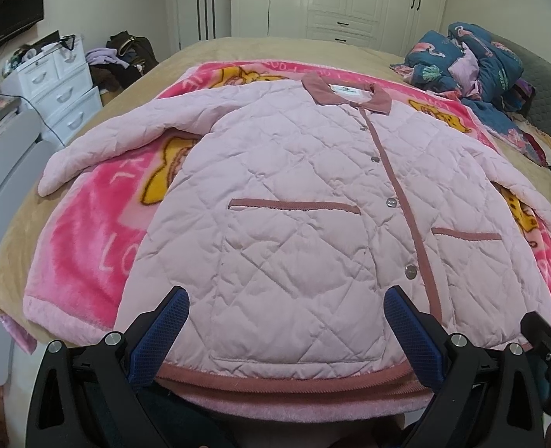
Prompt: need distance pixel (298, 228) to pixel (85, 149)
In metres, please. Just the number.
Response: 0.425

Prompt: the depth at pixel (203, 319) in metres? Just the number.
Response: 0.187

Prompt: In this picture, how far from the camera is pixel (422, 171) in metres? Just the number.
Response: 0.334

